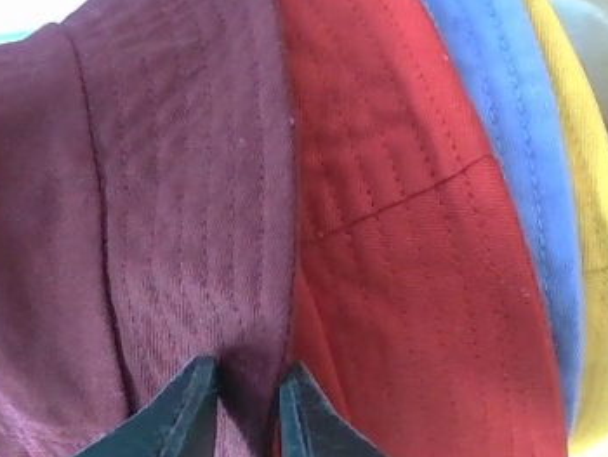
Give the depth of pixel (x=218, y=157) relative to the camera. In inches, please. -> 5.7
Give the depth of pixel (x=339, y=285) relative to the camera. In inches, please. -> 5.6
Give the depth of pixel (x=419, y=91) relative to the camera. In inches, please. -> 5.5
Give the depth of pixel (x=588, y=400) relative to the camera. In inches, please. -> 6.3
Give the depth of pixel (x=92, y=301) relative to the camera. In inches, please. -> 6.0
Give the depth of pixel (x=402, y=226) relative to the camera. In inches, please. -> 5.5
